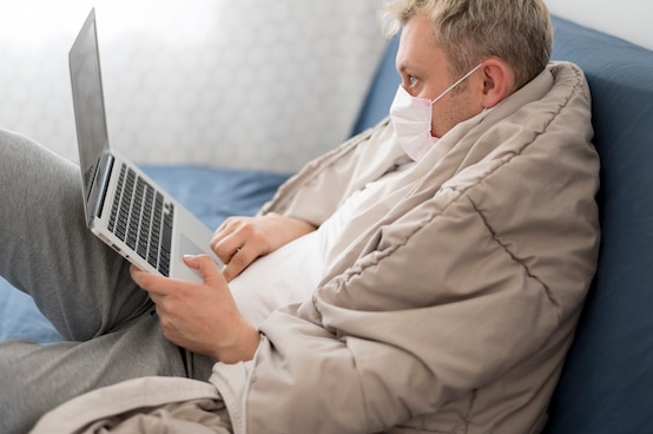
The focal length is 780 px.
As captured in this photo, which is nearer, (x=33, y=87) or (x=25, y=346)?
(x=25, y=346)

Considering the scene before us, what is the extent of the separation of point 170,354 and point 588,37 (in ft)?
2.92

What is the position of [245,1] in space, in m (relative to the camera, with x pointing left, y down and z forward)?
(0.24, -0.63, 2.29)

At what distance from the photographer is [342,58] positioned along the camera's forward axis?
242 cm

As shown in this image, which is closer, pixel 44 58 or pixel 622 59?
pixel 622 59

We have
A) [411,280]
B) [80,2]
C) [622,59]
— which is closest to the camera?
[411,280]

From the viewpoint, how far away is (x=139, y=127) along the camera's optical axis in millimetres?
2338

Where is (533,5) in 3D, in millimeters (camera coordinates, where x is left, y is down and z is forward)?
(-324, -331, 1212)

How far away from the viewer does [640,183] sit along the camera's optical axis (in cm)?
103

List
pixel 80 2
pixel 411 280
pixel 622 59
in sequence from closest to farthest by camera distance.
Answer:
pixel 411 280
pixel 622 59
pixel 80 2

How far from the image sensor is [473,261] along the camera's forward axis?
1.00 meters

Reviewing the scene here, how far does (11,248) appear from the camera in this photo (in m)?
1.15

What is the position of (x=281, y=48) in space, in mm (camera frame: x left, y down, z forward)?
(138, -511, 2366)

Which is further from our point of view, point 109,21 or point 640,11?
point 109,21

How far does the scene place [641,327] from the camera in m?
0.95

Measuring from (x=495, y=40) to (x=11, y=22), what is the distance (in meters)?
1.45

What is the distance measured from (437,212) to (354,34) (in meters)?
1.49

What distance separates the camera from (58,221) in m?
1.15

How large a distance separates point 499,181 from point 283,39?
58.3 inches

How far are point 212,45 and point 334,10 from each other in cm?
38

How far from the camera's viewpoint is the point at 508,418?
1036 mm

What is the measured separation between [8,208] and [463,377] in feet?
2.23

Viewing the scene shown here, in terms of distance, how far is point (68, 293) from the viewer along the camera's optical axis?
117 centimetres
